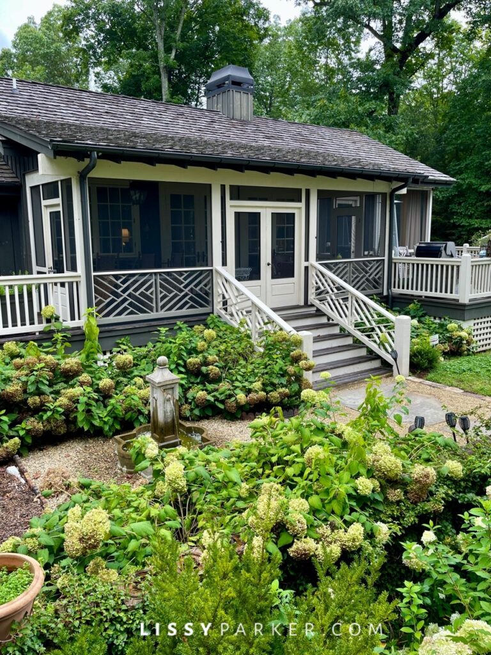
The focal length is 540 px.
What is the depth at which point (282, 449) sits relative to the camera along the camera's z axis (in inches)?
149

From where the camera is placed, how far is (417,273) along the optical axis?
39.3ft

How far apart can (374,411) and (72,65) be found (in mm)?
40357

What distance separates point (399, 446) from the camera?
160 inches

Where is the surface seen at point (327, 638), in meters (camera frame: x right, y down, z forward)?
(0.32, 1.21, 2.08)

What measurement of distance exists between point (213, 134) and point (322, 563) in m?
10.5

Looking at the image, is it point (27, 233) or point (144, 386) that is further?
point (27, 233)

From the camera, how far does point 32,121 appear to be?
8680 millimetres

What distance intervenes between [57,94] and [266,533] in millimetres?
11159

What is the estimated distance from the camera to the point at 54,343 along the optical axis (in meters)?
8.25

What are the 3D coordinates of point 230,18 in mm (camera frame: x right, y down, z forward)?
(-788, -16178, 28062)

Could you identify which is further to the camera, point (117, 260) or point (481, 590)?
point (117, 260)

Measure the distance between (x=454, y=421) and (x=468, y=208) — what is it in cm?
2174

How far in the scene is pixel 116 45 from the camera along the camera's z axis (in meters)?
27.8

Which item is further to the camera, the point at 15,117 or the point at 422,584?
the point at 15,117

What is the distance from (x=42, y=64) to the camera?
37.2 m

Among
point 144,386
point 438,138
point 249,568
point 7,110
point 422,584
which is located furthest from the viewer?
point 438,138

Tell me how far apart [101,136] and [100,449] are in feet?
15.8

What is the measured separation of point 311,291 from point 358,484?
26.3 feet

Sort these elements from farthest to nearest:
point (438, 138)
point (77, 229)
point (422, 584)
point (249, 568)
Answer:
point (438, 138) → point (77, 229) → point (422, 584) → point (249, 568)

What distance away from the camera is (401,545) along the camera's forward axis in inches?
133

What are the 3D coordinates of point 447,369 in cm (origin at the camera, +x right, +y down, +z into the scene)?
(362, 75, 961)

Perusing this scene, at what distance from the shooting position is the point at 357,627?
2.10 m
